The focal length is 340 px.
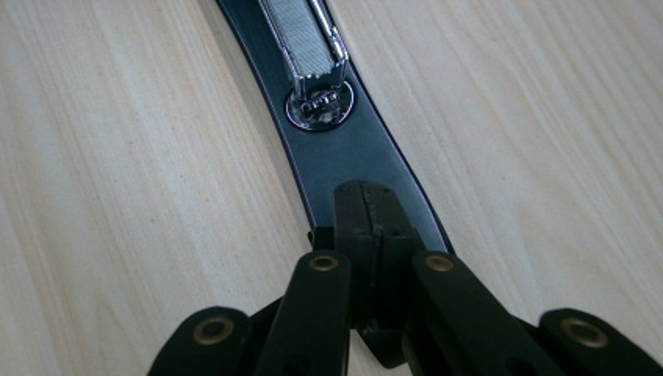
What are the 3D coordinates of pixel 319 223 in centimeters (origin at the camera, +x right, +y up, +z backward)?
(-0.4, -1.4, -13.0)

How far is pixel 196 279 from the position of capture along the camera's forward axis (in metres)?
0.14

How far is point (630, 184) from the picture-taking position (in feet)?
0.50

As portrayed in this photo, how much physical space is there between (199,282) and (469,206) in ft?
0.39

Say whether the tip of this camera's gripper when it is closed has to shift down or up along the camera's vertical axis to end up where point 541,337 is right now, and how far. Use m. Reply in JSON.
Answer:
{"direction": "down", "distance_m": 0.017}

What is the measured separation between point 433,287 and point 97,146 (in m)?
0.15

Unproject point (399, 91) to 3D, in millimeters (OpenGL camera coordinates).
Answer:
(31, 43, -153)

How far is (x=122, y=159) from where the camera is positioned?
0.477ft

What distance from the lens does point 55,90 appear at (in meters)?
0.15

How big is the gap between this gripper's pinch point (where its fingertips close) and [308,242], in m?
0.04

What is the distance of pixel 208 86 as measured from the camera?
0.493ft

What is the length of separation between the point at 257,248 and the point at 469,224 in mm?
92

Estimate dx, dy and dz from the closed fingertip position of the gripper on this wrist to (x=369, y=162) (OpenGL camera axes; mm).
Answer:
(6, 17, -21)

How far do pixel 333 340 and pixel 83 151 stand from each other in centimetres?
14.8

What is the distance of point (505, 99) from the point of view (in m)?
0.15

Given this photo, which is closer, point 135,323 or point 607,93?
point 135,323

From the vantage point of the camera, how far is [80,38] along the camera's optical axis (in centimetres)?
15.1

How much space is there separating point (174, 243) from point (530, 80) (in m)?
0.17

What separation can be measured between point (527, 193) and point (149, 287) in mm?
167

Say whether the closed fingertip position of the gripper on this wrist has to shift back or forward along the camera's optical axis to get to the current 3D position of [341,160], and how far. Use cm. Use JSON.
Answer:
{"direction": "forward", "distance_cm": 2.1}

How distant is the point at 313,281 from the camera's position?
2.50 inches

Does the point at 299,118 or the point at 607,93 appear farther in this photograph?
the point at 607,93

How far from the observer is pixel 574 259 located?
0.15 m

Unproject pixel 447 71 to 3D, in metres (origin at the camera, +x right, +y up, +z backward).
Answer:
(0.054, 0.053, -0.155)
